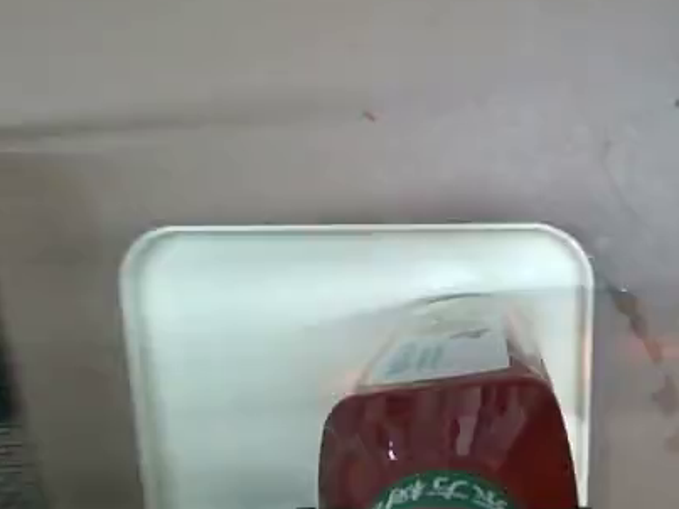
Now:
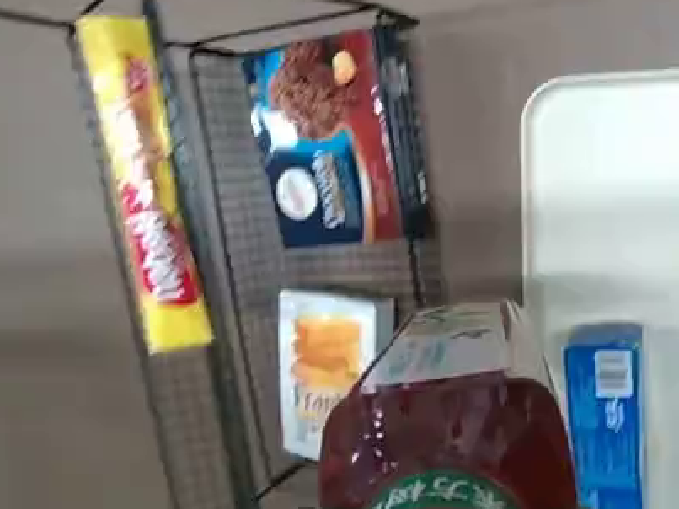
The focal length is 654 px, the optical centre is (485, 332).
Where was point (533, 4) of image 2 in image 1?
[128, 127]
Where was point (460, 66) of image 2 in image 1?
[32, 202]
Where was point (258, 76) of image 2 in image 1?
out of view
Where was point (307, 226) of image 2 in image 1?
out of view
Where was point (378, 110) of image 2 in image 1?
out of view
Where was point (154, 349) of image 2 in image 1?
out of view
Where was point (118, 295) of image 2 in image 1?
out of view
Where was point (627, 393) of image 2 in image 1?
out of view
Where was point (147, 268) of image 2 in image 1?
out of view
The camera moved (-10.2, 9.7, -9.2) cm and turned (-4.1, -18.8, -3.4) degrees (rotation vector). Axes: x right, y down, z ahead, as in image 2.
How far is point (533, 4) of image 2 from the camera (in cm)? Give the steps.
In image 1: (128, 127)
Lens distortion: small
Corrected for the turn = (128, 127) rotated by (4.1, 18.8, 3.4) degrees = (379, 86)
Shift in x = 379 - 533 = -154 px
Pixels from centre = 379 - 485 = -106 px
Depth = (focal length * move right - pixels from centre * move ahead) / shift = (654 * (-10.2) - (-106) * (-9.2)) / (-154) = (-6670.8 - 975.2) / (-154) = -7646 / (-154) = 49.6 cm
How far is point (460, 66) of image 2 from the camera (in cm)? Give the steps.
In image 1: (32, 202)
Lens distortion: small
Corrected for the turn = (32, 202) rotated by (4.1, 18.8, 3.4) degrees = (302, 157)
Shift in x = 302 - 460 = -158 px
Pixels from centre = 302 - 485 = -183 px
Depth = (focal length * move right - pixels from centre * move ahead) / shift = (654 * (-10.2) - (-183) * (-9.2)) / (-158) = (-6670.8 - 1683.6) / (-158) = -8354.4 / (-158) = 52.9 cm
